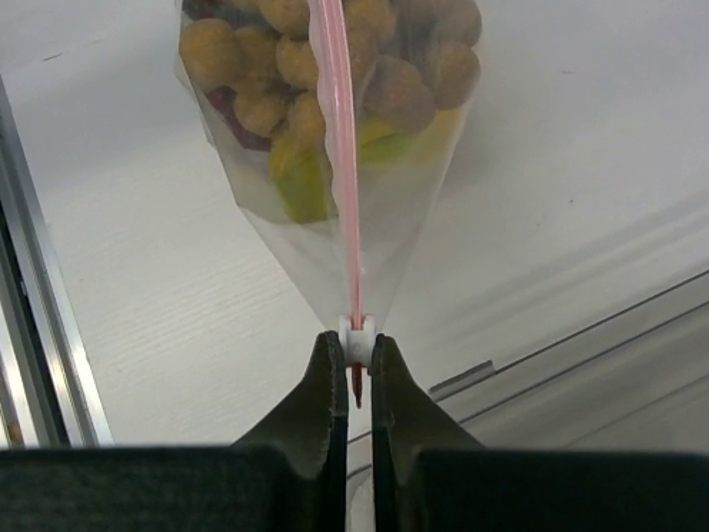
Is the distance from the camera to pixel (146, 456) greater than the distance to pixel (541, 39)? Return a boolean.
false
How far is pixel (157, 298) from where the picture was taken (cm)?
38.3 cm
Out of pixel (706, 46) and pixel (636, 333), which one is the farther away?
pixel (706, 46)
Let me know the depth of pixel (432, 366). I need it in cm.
35.9 cm
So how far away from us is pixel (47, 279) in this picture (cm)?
39.3 cm
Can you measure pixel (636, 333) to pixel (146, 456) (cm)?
37.8 cm
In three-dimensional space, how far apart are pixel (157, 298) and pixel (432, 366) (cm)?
19.0 cm
